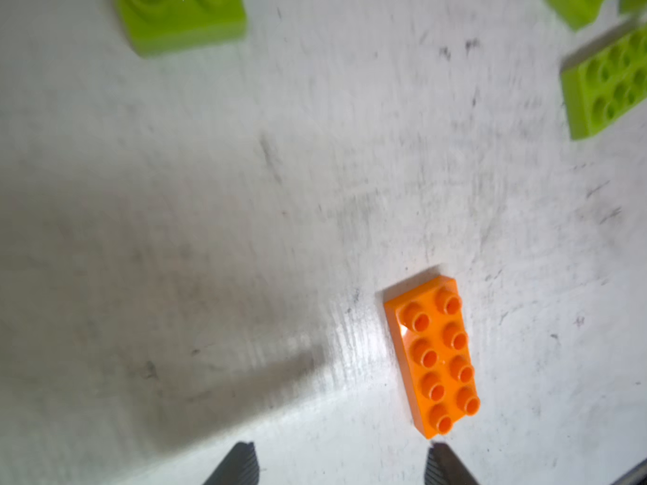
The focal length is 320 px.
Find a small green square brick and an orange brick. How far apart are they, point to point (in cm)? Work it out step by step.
Small green square brick: pixel (621, 75), depth: about 15.0 cm
Orange brick: pixel (429, 337), depth: about 13.3 cm
Gap in the image plane: about 15.0 cm
Depth gap = 15.0 - 13.3 = 1.7 cm
Distance = sqrt(gap in the image plane^2 + depth gap^2) = sqrt(15.0^2 + 1.7^2) = 15.1 cm
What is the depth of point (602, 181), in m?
0.173
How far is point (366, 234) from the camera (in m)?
0.124
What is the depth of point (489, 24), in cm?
13.0
